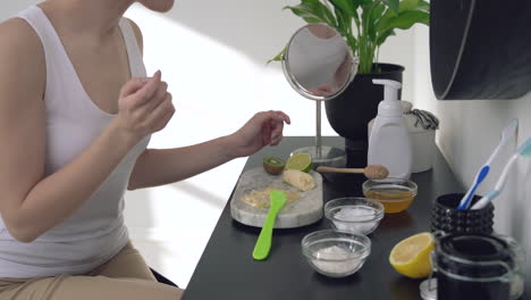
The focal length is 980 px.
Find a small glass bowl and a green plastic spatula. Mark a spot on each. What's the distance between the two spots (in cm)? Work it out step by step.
Small glass bowl: at (336, 251), depth: about 132.4 cm
Green plastic spatula: at (269, 225), depth: about 143.3 cm
Offset in the image plane: about 9.4 cm
Depth offset = 143.3 - 132.4 = 10.9 cm
Straight-line distance = sqrt(offset in the image plane^2 + depth offset^2) = sqrt(9.4^2 + 10.9^2) = 14.4 cm
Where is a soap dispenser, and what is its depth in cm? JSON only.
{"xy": [390, 134], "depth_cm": 164.0}
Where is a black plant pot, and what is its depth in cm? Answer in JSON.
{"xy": [359, 110], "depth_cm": 186.2}
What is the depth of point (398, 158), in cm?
165.1
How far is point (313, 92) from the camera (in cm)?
182.1
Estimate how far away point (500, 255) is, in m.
1.065
